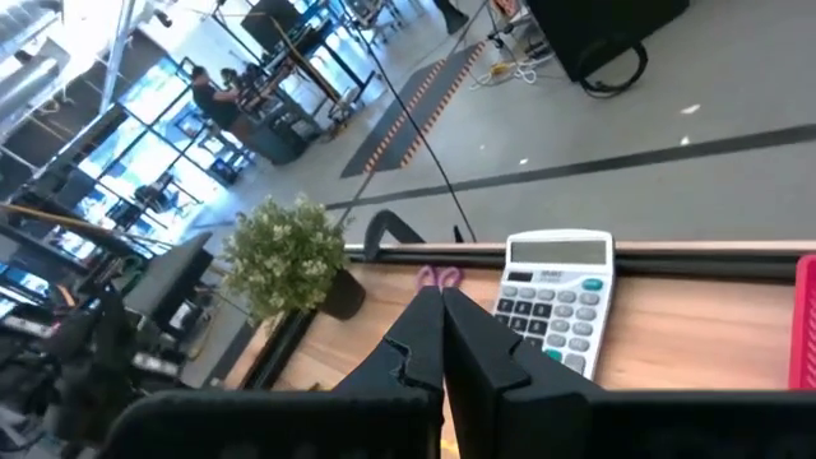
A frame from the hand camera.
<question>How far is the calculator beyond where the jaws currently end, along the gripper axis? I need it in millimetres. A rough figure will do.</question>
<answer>250mm</answer>
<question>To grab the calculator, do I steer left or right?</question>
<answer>right</answer>
